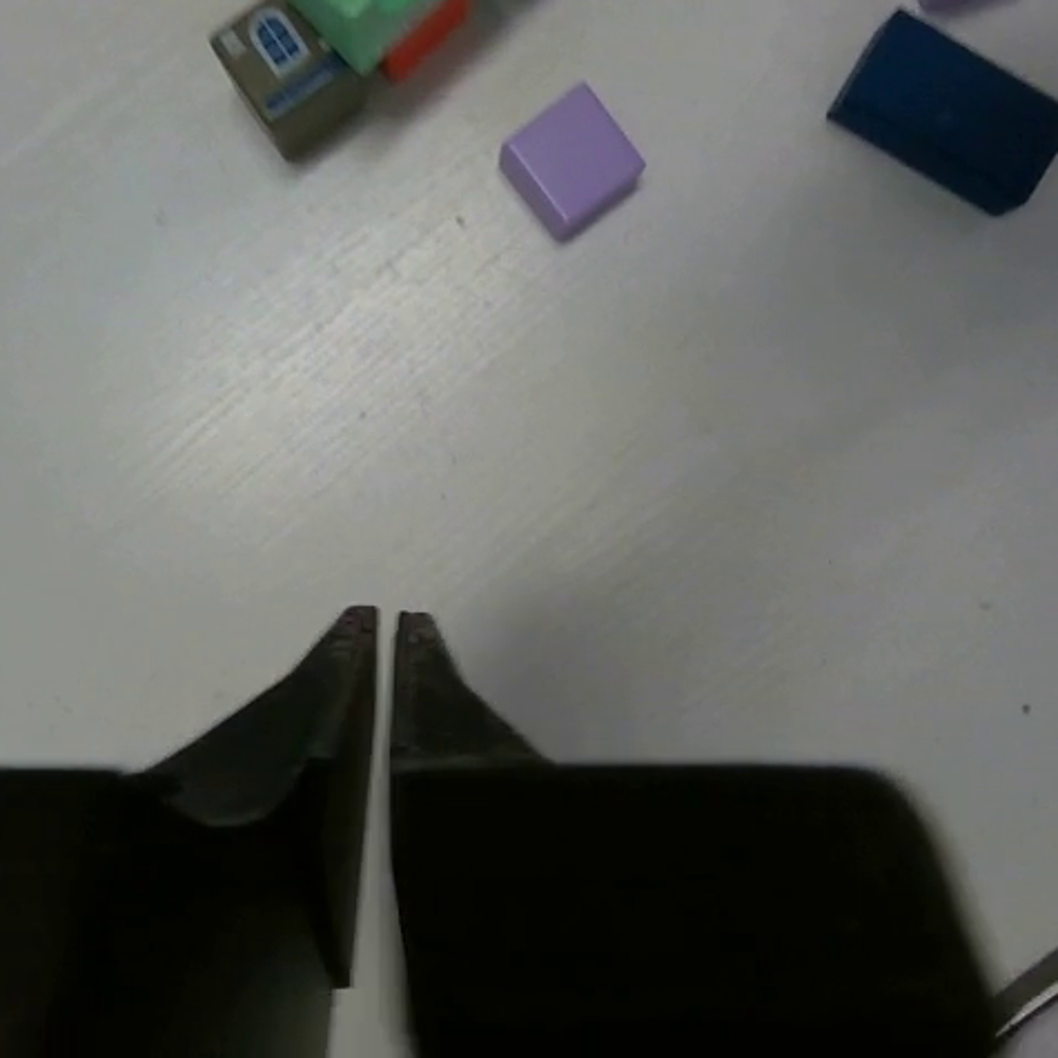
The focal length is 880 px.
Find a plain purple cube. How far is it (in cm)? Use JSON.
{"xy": [571, 161], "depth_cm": 24.6}
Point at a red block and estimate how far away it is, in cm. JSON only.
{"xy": [437, 27], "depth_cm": 24.7}
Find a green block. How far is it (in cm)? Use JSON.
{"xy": [361, 23], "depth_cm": 20.8}
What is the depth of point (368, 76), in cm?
25.9
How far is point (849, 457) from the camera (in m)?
0.26
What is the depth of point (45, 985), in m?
0.03
